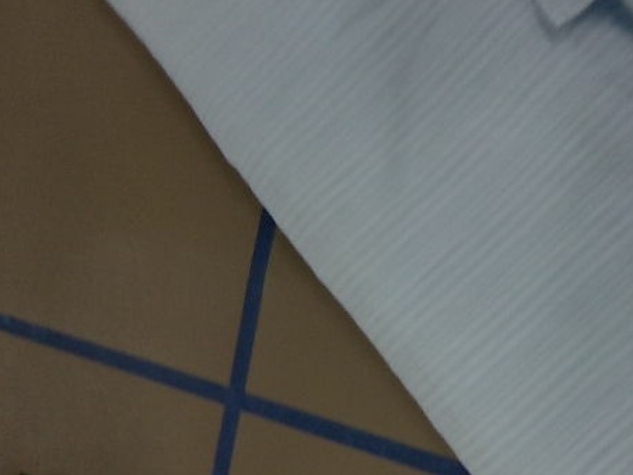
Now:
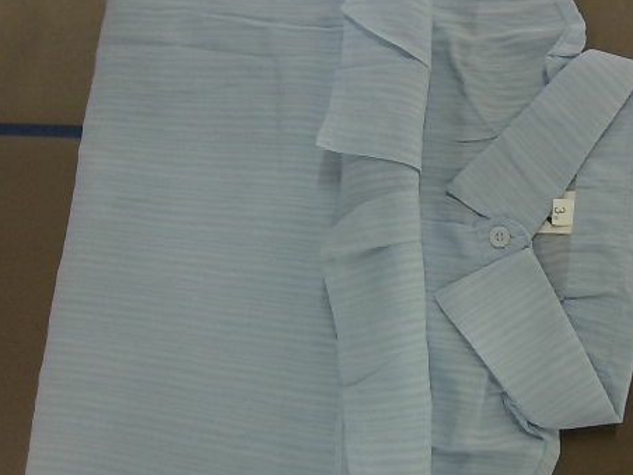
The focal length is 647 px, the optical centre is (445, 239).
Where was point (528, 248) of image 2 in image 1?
out of view
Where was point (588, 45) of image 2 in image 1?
out of view
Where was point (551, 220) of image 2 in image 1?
out of view
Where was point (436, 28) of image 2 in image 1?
out of view
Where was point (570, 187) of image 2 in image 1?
out of view
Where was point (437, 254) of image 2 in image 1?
out of view
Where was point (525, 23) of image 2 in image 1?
out of view
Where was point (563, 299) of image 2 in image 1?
out of view
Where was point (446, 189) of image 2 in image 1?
out of view
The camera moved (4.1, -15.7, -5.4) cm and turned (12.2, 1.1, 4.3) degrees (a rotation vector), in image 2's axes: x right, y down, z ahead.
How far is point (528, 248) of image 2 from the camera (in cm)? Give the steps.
In image 1: out of view, so can't triangulate
Estimated depth ≈ 37.5 cm
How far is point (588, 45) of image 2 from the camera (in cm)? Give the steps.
In image 1: out of view, so can't triangulate
Estimated depth ≈ 39.1 cm
